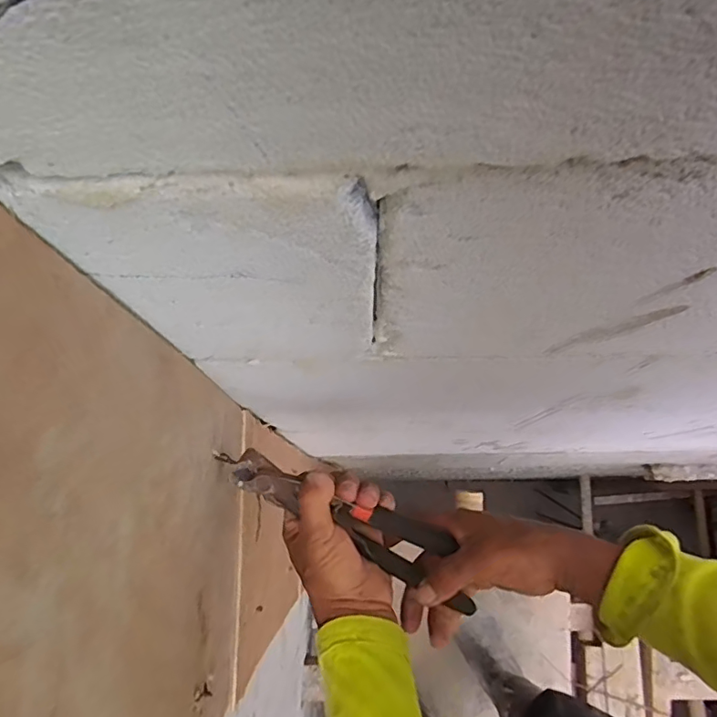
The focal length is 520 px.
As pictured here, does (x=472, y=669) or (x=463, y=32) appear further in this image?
(x=472, y=669)

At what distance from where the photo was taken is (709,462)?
1.660 m

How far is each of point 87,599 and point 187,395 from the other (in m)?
0.143

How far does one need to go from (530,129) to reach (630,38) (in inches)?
1.04

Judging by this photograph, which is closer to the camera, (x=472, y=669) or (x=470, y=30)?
(x=470, y=30)

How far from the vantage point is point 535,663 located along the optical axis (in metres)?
1.102

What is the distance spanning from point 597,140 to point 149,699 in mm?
319

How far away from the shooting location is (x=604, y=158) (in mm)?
129

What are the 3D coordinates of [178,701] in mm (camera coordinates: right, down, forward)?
(-111, 212, 323)

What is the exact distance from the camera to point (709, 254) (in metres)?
0.190

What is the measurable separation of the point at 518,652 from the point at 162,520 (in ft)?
3.514

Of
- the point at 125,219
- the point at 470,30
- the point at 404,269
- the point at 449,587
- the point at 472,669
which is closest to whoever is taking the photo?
the point at 470,30

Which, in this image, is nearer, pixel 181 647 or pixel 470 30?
pixel 470 30

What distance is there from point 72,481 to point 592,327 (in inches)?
9.72

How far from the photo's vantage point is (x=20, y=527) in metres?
0.158

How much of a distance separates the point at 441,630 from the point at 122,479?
292 mm

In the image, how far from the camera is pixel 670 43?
96 millimetres

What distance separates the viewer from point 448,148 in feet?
0.408

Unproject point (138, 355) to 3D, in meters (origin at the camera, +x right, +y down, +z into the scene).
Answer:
(-0.102, -0.001, 0.242)

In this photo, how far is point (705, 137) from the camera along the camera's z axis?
0.122m

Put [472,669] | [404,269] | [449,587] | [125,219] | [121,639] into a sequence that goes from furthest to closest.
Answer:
1. [472,669]
2. [449,587]
3. [121,639]
4. [404,269]
5. [125,219]

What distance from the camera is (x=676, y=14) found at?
0.295ft

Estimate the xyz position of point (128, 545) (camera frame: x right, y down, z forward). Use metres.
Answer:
(-0.104, 0.085, 0.237)
